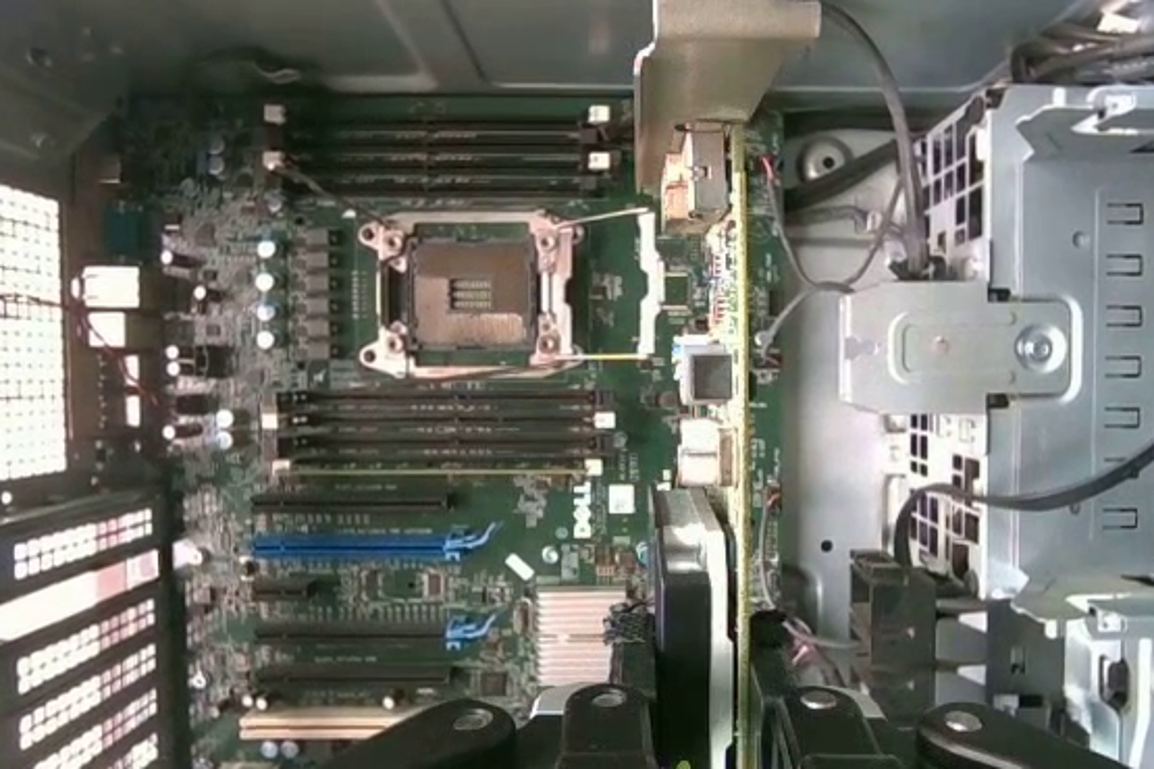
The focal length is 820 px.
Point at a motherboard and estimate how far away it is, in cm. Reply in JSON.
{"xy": [468, 410], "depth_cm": 37.7}
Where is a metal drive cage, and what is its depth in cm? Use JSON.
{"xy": [1073, 346], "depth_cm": 30.8}
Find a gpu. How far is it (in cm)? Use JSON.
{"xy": [697, 574], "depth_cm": 13.7}
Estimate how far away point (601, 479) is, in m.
0.382
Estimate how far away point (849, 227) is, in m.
0.399
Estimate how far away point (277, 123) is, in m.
0.358
